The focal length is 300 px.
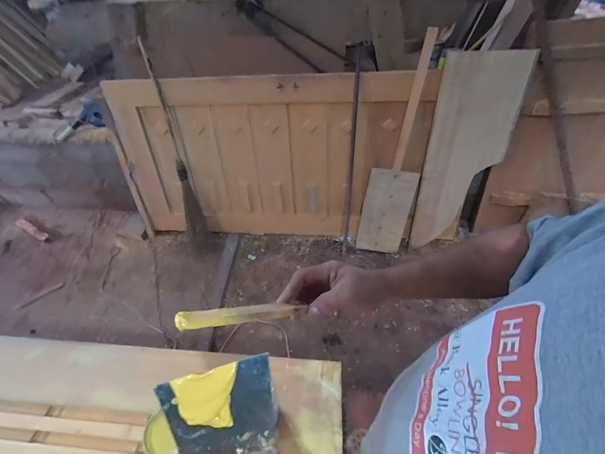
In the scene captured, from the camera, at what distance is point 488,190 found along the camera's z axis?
1.739 meters

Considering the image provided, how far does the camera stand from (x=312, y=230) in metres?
2.013

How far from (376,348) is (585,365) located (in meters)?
1.519

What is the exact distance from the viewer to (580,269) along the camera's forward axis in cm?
25.6

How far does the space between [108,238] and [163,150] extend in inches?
33.57

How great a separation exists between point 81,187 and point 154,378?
77.91 inches

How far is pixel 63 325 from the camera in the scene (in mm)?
1751

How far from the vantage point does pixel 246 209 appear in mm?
2008

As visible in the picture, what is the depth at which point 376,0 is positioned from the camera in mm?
1432

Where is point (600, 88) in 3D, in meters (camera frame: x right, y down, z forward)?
(1.305, -0.608, 1.305)

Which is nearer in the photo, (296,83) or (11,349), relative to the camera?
(11,349)

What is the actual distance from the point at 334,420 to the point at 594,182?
1.946 metres

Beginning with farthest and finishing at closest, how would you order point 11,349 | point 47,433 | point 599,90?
point 599,90 > point 11,349 > point 47,433

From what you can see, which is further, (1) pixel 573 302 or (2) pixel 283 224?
(2) pixel 283 224

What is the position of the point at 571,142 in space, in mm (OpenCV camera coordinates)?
(1349, -424, 1494)

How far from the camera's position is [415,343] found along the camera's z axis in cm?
158.8

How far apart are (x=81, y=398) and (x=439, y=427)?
0.716 metres

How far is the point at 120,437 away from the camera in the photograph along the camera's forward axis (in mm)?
589

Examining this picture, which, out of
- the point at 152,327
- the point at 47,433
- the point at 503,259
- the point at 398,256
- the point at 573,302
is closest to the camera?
the point at 573,302

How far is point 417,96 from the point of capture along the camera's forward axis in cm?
144.9

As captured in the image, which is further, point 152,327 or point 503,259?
point 152,327

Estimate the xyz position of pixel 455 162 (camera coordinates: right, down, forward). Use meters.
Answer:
(0.843, -0.354, 1.638)

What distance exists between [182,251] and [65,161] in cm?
93.6
